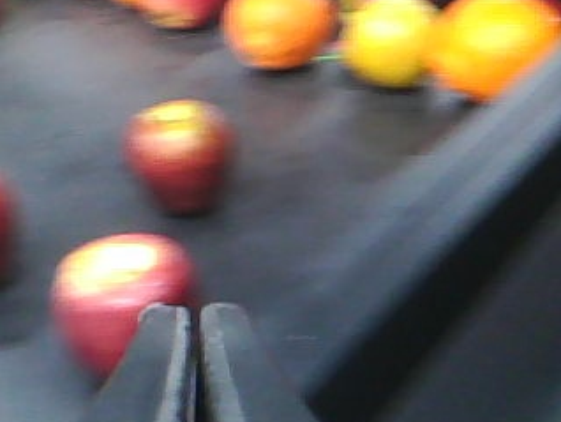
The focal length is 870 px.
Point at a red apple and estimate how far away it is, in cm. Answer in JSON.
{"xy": [115, 276], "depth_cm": 46.3}
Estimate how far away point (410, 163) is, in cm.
68.1
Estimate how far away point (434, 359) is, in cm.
45.9
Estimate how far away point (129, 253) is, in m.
0.477
